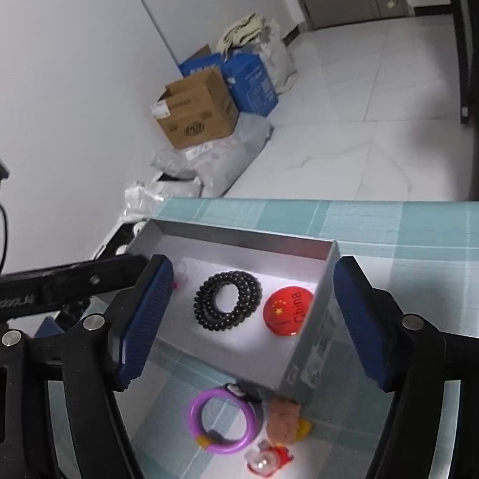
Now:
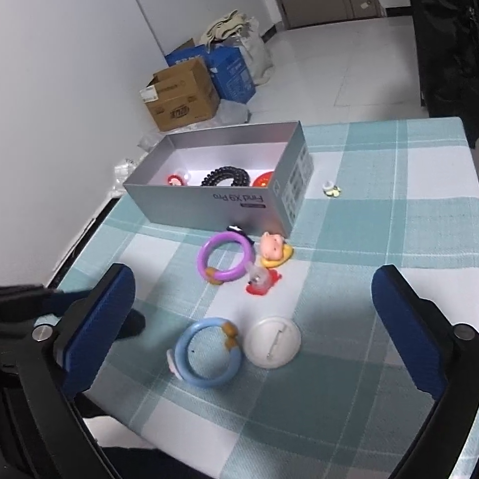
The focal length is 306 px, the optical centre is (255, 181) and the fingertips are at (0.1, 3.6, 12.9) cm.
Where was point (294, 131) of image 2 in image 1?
[328, 261]
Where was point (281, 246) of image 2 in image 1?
[296, 422]
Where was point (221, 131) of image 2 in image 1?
[226, 233]
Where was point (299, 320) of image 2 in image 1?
out of view
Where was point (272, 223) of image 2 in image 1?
[285, 396]
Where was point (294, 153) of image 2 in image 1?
[324, 304]
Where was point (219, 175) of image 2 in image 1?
[222, 281]
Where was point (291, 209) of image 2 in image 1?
[313, 373]
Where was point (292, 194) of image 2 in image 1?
[316, 355]
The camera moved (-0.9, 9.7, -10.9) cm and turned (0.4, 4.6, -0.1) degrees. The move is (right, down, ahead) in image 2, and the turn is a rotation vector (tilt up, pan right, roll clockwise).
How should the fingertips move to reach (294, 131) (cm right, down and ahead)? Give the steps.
Same point in image 1: (328, 261)
Lens distortion: small
Corrected for the turn = (328, 261) rotated by (-0.4, -4.6, 0.1) degrees = (302, 262)
Disparity in y = 262 - 131 = 131 px
Pixels from centre = 262 - 181 = 81 px
Depth = (focal length * move down - pixels from centre * move ahead) / disparity = (306 * 9.7 - 81 * (-10.9)) / 131 = (2968.2 - (-882.9)) / 131 = 3851.1 / 131 = 29.4 cm
Right of the camera: about 3.9 cm
Down from the camera: about -4.9 cm
From the fingertips = (right, down, depth) - fingertips = (3.9, -4.9, 29.4) - (0.1, 3.6, 12.9) = (3.8, -8.5, 16.5) cm
Between the fingers? no
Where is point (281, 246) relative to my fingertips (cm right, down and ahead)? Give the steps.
Same point in image 1: (296, 422)
Lens distortion: too large to triangulate
Depth by eye: about 24.7 cm
Right of the camera: about 2.2 cm
Down from the camera: about 5.4 cm
From the fingertips = (right, down, depth) - fingertips = (2.2, 5.4, 24.7) - (0.1, 3.6, 12.9) = (2.1, 1.8, 11.8) cm
Between the fingers? no
